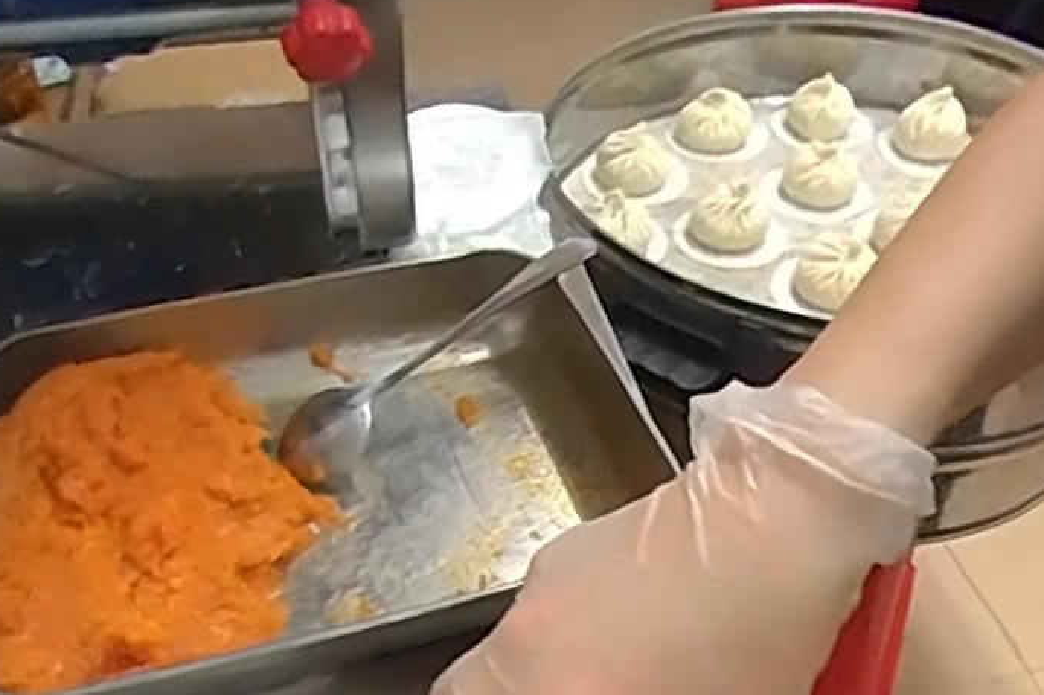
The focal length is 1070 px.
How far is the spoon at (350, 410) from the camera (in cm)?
47.6
